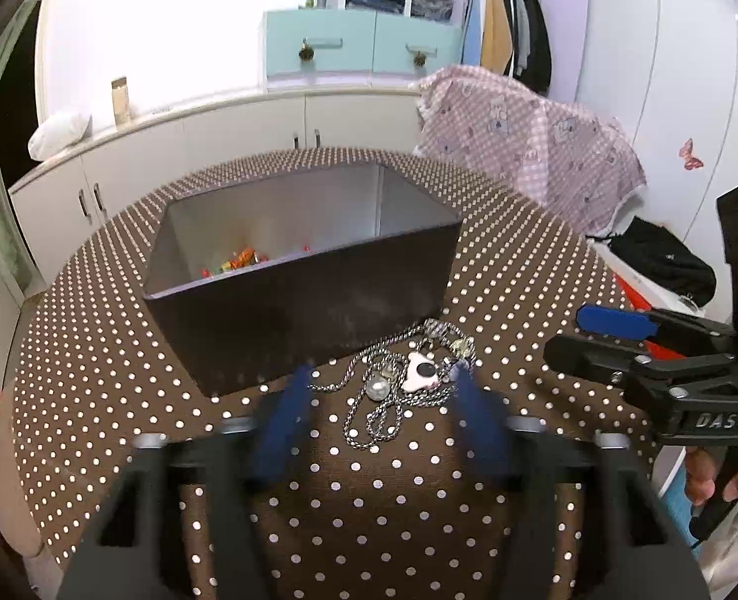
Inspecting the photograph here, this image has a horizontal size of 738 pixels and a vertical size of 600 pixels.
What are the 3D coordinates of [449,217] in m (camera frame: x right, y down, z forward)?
(0.039, -0.040, 0.143)

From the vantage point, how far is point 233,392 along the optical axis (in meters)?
0.137

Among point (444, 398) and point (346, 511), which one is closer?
point (346, 511)

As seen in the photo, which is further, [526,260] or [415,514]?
[526,260]

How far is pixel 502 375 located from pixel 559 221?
236 mm

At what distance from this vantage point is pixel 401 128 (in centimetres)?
93.8

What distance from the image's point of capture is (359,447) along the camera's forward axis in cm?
12.2

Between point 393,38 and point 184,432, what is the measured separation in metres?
1.179

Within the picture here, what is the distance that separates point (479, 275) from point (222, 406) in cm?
18.6

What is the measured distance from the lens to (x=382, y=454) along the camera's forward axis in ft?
0.392

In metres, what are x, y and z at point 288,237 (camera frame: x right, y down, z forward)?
(-0.055, -0.042, 0.202)

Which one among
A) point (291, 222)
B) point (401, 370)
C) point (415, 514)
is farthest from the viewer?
point (291, 222)

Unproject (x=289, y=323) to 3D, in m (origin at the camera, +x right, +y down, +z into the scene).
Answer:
(-0.033, 0.010, 0.125)

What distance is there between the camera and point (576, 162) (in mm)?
705

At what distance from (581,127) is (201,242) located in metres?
0.983

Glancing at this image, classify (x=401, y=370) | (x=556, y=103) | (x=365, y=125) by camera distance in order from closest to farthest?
(x=401, y=370)
(x=556, y=103)
(x=365, y=125)

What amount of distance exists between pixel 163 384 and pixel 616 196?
1.292 meters

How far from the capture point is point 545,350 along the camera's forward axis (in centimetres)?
12.4

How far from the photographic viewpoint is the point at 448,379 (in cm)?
14.7

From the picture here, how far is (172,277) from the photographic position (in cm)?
13.1

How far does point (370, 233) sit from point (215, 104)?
80.0cm

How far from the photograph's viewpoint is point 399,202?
0.184 m

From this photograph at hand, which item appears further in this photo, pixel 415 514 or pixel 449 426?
pixel 449 426
